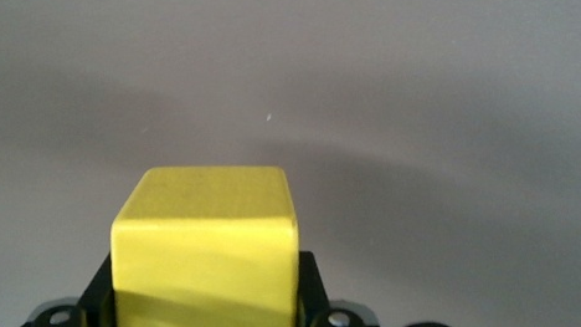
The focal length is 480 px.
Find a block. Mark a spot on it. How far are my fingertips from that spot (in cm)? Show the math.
Where the fingertips would meet: pixel (214, 277), depth ≈ 16.4 cm
Block: pixel (206, 292), depth ≈ 12.9 cm
Forward = object depth − fingertip depth = 12.9 − 16.4 = -3.5 cm
Right of the fingertips ≈ 0.0 cm
Down from the fingertips ≈ -0.8 cm
Distance = √(forward² + right² + down²) = √((-3.5)² + 0.0² + (-0.8)²) = 3.6 cm
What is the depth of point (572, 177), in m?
0.283
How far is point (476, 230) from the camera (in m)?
0.299
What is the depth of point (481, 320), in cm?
31.5
